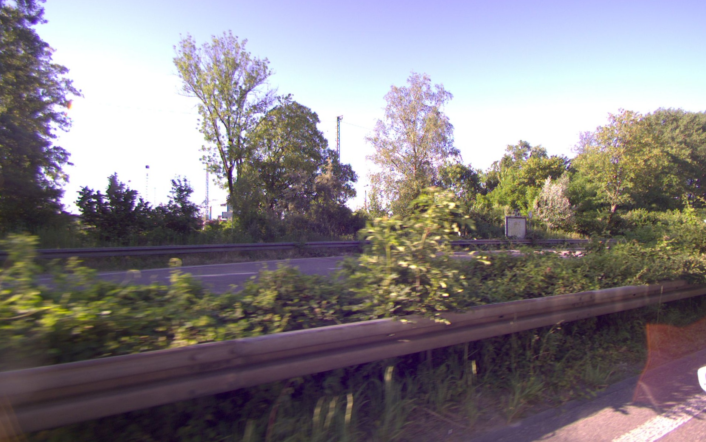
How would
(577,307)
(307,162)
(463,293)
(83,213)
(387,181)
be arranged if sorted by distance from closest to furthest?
(463,293) < (577,307) < (83,213) < (387,181) < (307,162)

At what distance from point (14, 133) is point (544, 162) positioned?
173 ft

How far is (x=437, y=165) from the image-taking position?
26.3 metres

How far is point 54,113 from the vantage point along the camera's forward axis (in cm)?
3134

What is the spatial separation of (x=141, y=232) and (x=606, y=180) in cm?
4147

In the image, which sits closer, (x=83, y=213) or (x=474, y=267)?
(x=474, y=267)

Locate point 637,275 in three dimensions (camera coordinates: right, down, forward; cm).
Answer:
(384, 70, 497)

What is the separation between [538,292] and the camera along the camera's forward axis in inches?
171

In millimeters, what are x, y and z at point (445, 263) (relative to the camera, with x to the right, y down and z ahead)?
(848, 375, 3392)

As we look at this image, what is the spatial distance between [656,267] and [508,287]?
103 inches

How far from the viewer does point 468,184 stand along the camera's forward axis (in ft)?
175

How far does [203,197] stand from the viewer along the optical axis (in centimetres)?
1889

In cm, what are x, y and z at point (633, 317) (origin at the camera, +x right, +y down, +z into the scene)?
(389, 128, 513)

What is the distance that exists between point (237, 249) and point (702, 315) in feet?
52.9

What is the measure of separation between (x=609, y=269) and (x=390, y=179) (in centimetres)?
2277

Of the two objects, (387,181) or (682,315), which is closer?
(682,315)

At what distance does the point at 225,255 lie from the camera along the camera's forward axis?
16335 millimetres

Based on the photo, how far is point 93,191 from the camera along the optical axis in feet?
51.0

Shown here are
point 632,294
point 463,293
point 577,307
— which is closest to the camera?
point 463,293

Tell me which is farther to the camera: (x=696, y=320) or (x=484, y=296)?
(x=696, y=320)

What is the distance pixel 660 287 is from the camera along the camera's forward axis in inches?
212

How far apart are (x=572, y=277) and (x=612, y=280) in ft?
3.23

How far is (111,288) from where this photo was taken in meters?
9.52
